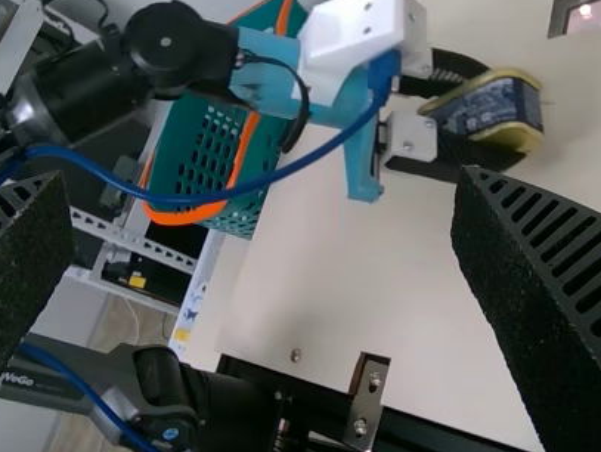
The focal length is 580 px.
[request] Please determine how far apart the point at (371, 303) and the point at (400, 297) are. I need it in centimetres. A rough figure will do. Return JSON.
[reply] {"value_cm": 4}
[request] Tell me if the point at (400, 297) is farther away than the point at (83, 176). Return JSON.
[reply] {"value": false}
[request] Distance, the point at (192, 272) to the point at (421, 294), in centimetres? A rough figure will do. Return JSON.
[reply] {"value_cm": 101}
